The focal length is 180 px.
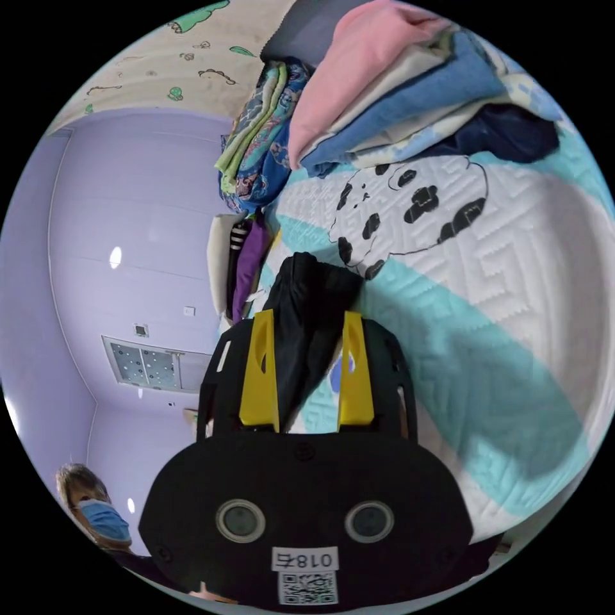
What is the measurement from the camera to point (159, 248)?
1.097 meters

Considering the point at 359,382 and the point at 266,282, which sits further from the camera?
the point at 266,282

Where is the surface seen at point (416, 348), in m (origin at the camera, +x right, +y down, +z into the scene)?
(0.065, 0.020, 0.098)

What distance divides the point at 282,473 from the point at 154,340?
2.177 m

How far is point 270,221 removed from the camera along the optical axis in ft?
1.672

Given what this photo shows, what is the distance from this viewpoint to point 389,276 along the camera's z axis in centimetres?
13.1

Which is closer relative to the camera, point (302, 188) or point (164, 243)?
point (302, 188)

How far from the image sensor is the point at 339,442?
1.87 inches

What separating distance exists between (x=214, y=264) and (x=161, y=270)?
122.3cm

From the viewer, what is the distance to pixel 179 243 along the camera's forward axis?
115.4cm

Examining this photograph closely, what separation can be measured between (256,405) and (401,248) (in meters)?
0.137

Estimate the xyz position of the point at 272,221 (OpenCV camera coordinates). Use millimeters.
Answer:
(-112, -277, 496)

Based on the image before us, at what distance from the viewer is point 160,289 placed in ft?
4.131

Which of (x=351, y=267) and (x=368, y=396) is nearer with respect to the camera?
(x=368, y=396)

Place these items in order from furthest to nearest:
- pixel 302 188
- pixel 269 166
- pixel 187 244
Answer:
1. pixel 187 244
2. pixel 269 166
3. pixel 302 188

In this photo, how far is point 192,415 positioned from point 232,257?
9.488 feet

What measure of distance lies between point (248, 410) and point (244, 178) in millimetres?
572

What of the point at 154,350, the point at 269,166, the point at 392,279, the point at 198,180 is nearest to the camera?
the point at 392,279

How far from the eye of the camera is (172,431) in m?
2.019

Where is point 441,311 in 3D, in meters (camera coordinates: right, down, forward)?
(0.073, -0.002, 0.086)

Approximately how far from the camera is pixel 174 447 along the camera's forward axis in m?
1.834

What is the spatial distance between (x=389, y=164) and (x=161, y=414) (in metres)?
3.654

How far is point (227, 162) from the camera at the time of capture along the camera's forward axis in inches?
15.13
